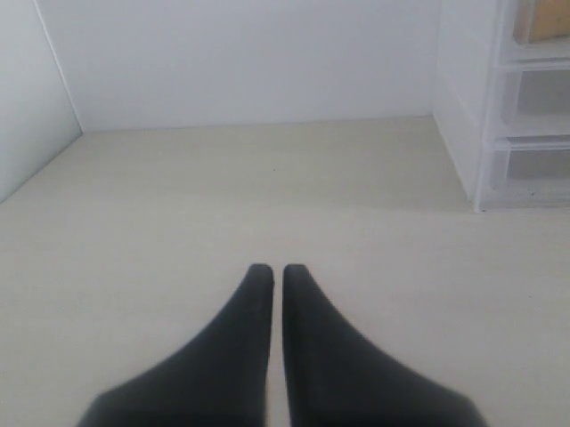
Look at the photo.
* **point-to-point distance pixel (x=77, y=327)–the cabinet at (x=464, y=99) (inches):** 16.9
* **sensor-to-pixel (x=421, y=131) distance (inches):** 23.8
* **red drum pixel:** Red drum not found
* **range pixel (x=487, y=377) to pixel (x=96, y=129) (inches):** 25.7
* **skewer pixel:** Can't see any skewer
